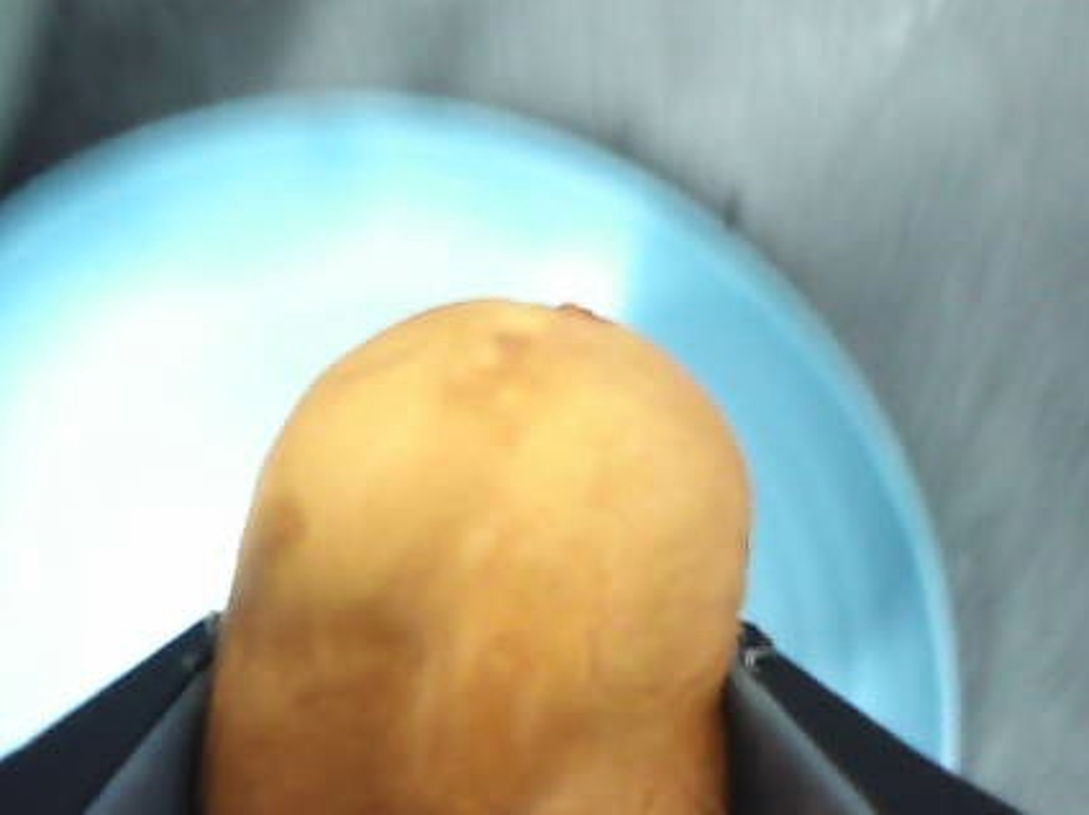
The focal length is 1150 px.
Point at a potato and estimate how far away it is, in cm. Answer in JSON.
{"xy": [475, 670], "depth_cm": 9.5}
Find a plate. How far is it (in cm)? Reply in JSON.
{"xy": [16, 477], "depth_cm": 21.7}
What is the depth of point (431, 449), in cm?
10.0
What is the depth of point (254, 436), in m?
0.218
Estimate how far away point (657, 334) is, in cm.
21.1
